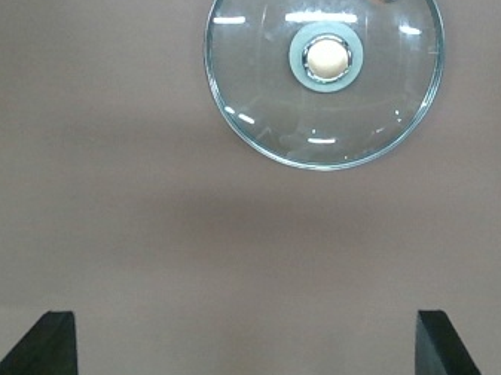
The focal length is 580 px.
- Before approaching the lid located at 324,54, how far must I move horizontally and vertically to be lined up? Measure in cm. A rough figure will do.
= 5 right / 8 up
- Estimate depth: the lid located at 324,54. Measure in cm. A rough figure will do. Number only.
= 56
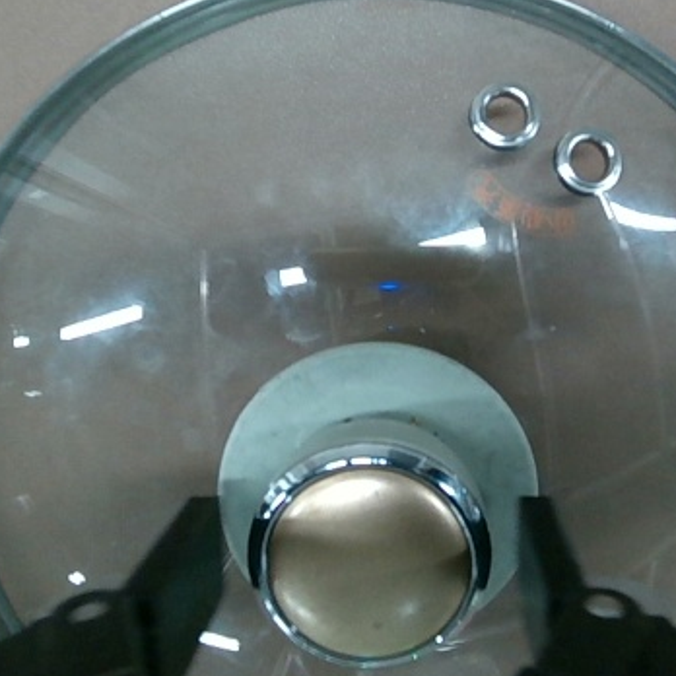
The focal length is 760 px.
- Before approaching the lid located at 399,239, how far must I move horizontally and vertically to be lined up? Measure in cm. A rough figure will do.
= 1 right / 6 up
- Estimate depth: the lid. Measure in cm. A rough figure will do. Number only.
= 20
